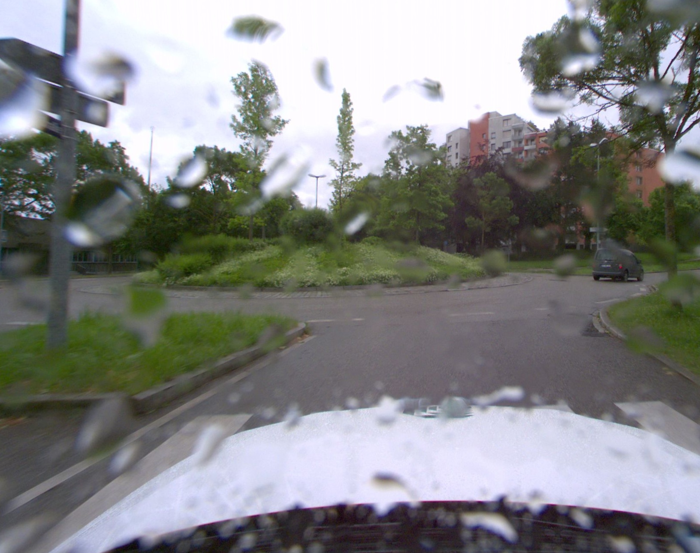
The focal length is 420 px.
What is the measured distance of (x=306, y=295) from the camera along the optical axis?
14485 mm

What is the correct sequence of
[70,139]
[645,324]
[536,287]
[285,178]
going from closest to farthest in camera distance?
[70,139] < [645,324] < [536,287] < [285,178]

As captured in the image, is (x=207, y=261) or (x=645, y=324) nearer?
(x=645, y=324)

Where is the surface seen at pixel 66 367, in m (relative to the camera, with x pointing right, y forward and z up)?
(-2.84, 5.11, -0.91)

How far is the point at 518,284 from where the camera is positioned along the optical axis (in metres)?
17.0

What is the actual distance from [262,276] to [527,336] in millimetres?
12440

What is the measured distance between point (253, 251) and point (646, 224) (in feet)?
151

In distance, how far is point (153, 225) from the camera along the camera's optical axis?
46670 mm

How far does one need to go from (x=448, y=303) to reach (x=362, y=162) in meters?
11.6

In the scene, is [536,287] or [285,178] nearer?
[536,287]

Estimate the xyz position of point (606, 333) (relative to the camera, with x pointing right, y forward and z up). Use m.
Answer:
(4.64, 6.87, -1.04)

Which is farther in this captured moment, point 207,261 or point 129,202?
point 129,202

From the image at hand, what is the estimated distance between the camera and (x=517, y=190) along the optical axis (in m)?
46.7

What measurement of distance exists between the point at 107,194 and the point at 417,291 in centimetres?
2732

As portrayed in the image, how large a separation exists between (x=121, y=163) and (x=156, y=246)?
13.1m

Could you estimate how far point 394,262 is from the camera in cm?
1922

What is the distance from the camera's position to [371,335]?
7.39 meters

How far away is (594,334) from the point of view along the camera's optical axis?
687 centimetres

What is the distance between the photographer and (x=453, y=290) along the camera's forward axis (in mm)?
15053

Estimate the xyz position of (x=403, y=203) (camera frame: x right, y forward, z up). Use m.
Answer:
(3.43, 25.21, 4.40)

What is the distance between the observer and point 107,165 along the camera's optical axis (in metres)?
33.5

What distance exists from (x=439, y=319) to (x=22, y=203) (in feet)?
157

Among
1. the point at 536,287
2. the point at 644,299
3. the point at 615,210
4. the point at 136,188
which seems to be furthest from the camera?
the point at 615,210
